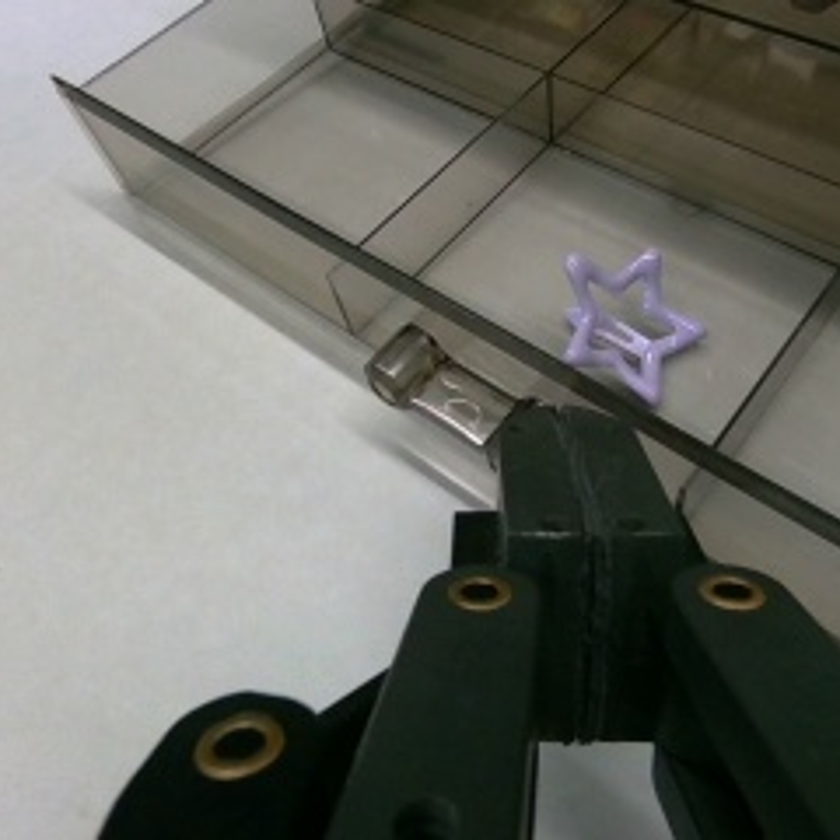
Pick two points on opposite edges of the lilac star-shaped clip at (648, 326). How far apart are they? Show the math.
Actual size ≈ 2.4 cm
Edges: (573, 324), (702, 329)
Apparent size = √((702 - 573)² + (329 - 324)²) = 129 px
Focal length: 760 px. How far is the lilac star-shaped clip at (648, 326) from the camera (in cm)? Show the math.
Distance from the camera = focal length × actual size / apparent size = 760 × 2.4 / 129 = 14.1 cm
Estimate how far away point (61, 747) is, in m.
0.111
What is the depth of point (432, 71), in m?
0.192
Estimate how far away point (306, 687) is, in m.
0.113
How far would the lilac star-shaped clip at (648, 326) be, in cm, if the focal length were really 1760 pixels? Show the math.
Distance from the camera = focal length × actual size / apparent size = 1760 × 2.4 / 129 = 32.7 cm
